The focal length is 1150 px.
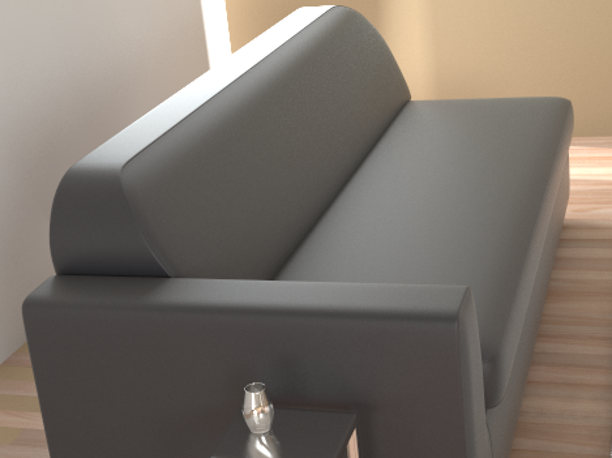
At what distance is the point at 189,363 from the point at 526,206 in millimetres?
1179

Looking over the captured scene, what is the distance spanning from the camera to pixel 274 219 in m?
2.85

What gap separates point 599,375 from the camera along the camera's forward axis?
3147mm

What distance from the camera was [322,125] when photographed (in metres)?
3.36

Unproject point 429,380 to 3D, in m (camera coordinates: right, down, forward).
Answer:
(0.22, 0.28, 2.12)

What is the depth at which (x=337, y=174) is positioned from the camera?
330 centimetres

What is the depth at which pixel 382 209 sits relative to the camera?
3.12 meters

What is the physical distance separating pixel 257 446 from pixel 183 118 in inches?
40.5

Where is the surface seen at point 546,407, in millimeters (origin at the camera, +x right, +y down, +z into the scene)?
(615, 458, 3015)

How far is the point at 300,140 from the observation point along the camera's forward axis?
3.19m

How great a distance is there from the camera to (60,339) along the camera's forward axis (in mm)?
2334

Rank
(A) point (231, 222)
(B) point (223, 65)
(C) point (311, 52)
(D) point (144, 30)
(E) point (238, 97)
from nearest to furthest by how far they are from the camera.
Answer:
(A) point (231, 222)
(E) point (238, 97)
(B) point (223, 65)
(C) point (311, 52)
(D) point (144, 30)

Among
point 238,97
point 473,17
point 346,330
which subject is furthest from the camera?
point 473,17

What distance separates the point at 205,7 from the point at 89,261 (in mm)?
2906

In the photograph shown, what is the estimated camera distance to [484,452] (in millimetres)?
2292

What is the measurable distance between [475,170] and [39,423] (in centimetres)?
143

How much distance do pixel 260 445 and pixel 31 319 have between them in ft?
1.92

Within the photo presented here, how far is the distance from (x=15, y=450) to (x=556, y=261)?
1871 millimetres

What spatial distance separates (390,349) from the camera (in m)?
2.12

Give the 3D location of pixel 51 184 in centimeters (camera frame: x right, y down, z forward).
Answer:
(-86, -15, 384)

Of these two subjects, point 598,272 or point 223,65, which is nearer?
point 223,65

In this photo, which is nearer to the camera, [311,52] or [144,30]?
[311,52]

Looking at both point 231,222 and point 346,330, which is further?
point 231,222
